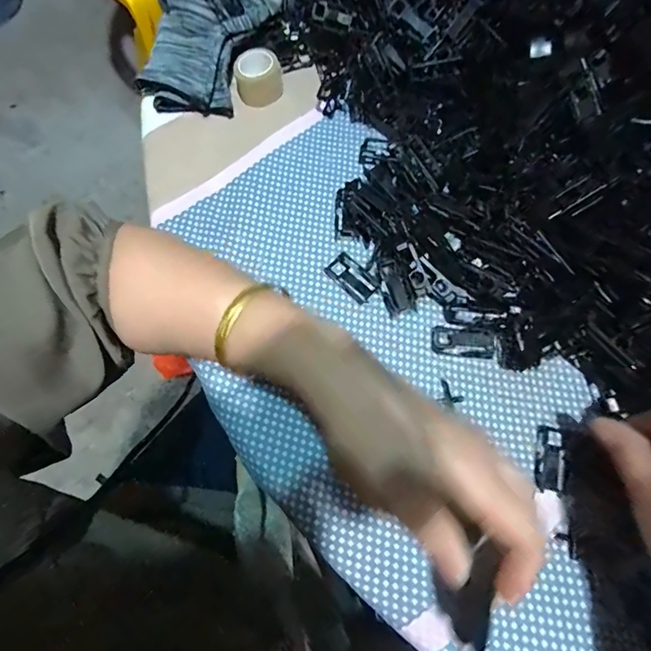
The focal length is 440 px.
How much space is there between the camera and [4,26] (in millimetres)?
1685

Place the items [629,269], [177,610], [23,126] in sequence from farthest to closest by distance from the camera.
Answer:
[23,126] > [177,610] > [629,269]

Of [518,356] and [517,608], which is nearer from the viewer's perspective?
[517,608]

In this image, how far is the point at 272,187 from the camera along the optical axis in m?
0.343

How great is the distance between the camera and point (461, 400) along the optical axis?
0.931 feet

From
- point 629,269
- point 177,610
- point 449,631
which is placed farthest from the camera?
point 177,610

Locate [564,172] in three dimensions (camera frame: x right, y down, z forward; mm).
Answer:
(156, -100, 287)

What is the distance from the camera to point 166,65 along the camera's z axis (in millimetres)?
372

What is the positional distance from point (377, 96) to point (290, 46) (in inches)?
3.85

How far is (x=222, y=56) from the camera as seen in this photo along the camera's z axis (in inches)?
14.19

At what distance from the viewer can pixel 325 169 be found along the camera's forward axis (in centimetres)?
35.2

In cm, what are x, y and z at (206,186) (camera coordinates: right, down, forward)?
(-9.3, -10.8, 34.3)

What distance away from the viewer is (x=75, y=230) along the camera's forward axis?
0.245 m

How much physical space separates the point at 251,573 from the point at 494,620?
9.51 inches

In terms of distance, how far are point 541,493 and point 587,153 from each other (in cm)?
21.4

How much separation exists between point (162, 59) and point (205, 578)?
455 millimetres

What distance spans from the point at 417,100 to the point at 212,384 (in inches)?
10.22

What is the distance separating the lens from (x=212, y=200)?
341 millimetres

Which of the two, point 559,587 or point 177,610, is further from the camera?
point 177,610

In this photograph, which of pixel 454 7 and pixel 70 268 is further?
pixel 454 7

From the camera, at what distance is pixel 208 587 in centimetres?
39.2

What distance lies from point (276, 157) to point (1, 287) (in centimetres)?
21.2

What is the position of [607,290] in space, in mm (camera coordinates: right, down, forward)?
(176, -22, 274)
